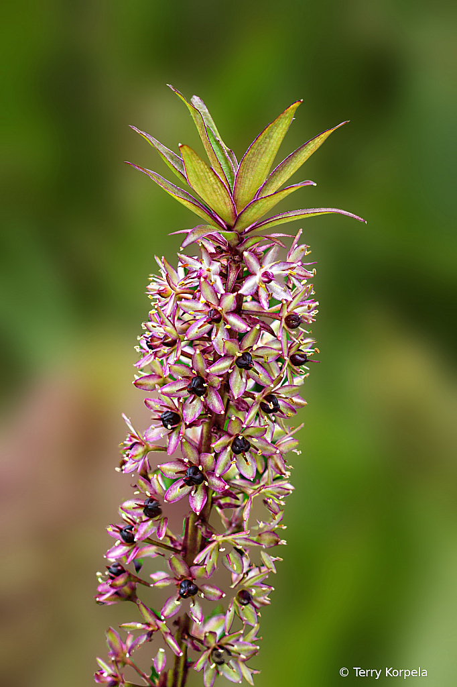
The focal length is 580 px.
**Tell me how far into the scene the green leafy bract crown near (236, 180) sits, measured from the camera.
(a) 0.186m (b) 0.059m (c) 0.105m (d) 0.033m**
a

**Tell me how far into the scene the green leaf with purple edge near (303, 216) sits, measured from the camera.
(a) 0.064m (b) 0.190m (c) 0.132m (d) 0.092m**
b

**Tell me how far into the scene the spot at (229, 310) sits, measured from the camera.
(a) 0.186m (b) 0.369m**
a

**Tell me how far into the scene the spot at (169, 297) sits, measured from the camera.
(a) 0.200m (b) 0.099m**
a

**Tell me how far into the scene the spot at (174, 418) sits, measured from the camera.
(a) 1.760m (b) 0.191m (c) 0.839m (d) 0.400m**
b

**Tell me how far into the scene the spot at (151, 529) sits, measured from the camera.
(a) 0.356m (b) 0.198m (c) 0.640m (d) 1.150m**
b

